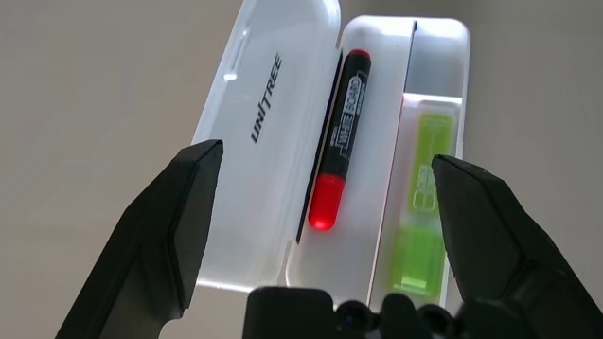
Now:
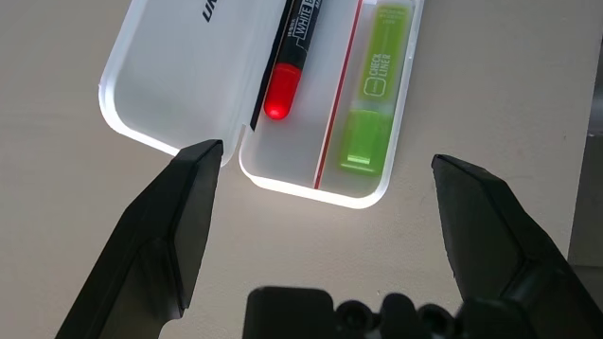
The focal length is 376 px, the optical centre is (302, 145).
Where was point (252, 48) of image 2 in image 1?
[295, 158]
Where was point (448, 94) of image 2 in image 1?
hidden
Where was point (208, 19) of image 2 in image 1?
[256, 140]
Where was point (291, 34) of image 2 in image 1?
[333, 143]
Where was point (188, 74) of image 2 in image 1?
[239, 201]
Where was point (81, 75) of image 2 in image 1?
[120, 176]
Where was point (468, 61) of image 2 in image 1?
[517, 169]
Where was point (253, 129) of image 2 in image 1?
[298, 242]
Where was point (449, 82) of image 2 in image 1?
hidden
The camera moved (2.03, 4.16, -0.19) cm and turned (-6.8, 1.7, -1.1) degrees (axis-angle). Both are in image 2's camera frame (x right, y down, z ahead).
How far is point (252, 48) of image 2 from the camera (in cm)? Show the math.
Match in image 1: (295, 158)
Lens distortion: small
Corrected for the turn = (295, 158) rotated by (6.8, -1.7, 1.1) degrees = (284, 113)
Disparity in y = 113 − 48 = 65 px
Pixels from centre = 113 − 145 = -32 px
Depth = (focal length × move down − pixels from centre × move ahead) / disparity = (376 × 4.16 − (-32) × (-0.19)) / 65 = (1564.16 − 6.08) / 65 = 1558.08 / 65 = 24.0 cm
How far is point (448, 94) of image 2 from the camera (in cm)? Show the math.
Match in image 1: hidden, so can't triangulate
Depth by eye ≈ 22.3 cm
